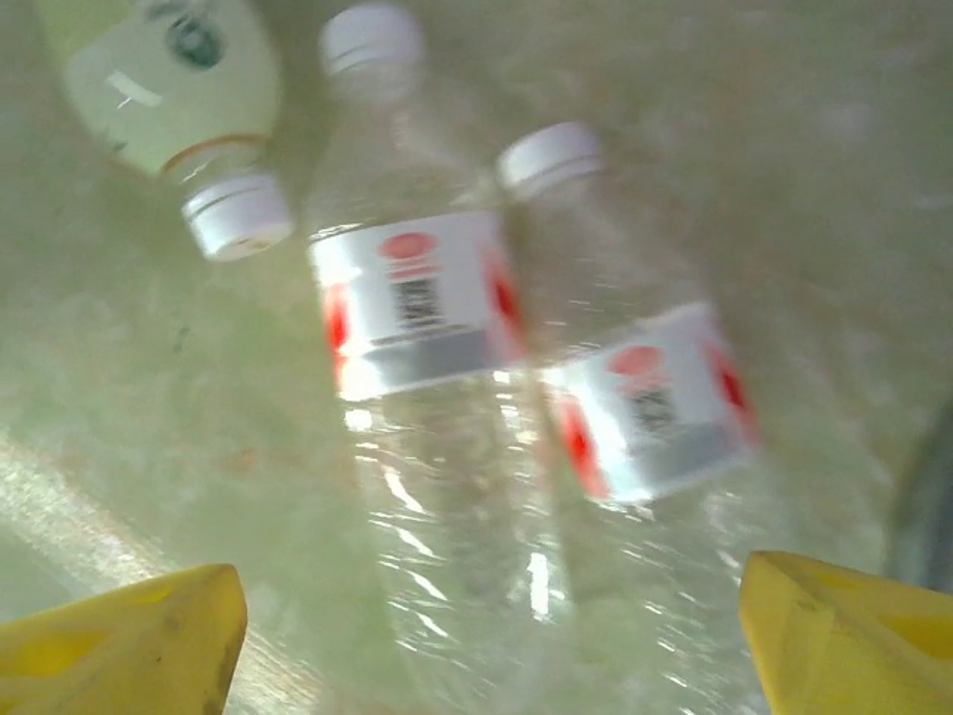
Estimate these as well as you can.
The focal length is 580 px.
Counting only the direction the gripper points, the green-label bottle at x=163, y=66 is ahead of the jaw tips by 4.4 in.
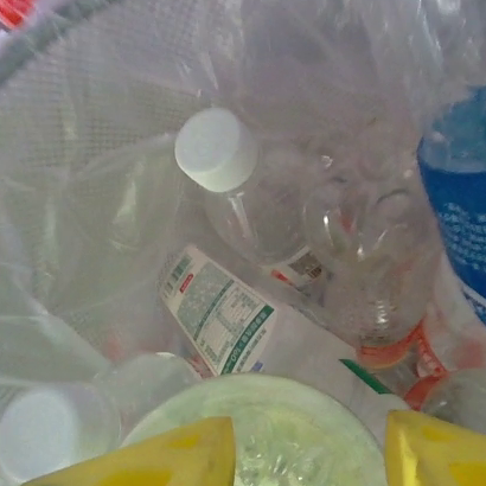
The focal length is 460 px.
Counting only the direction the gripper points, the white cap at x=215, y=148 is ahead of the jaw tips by 4.7 in.
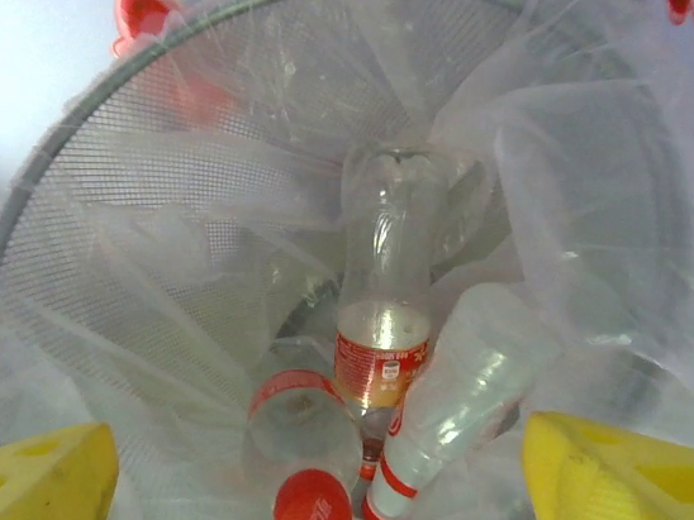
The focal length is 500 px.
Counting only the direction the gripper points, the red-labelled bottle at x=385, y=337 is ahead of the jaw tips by 6.3 in.
